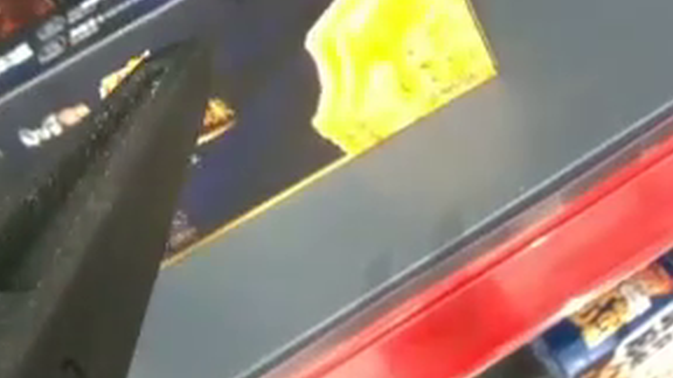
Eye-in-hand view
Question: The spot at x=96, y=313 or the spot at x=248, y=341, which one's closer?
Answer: The spot at x=96, y=313

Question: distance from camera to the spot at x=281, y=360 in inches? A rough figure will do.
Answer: Roughly 11 inches

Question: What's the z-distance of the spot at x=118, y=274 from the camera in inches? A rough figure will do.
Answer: Roughly 4 inches

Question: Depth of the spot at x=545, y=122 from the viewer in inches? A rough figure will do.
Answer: Roughly 11 inches

